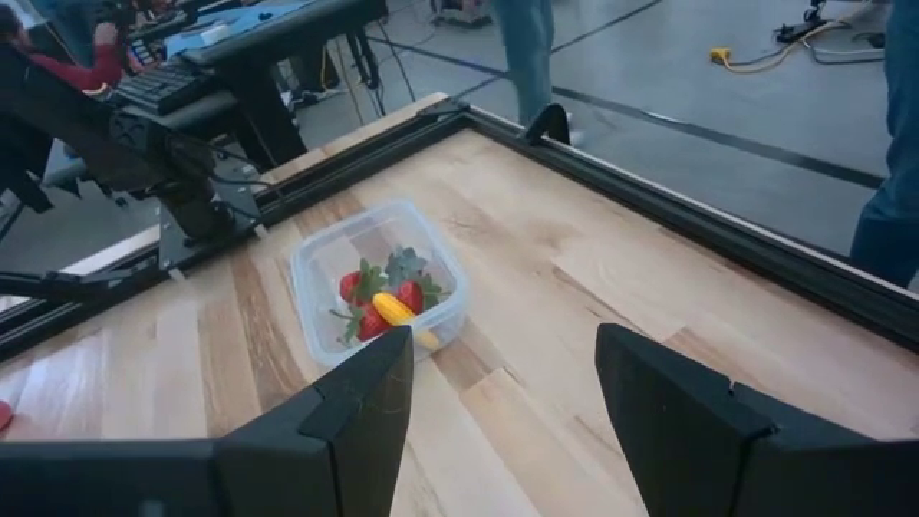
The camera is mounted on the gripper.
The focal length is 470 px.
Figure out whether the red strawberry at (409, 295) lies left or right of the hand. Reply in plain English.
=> For the red strawberry at (409, 295), it's left.
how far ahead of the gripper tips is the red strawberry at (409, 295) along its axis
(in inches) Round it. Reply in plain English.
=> Approx. 9 inches.
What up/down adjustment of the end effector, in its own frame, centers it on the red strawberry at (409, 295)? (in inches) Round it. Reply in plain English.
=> Go 4 inches down.
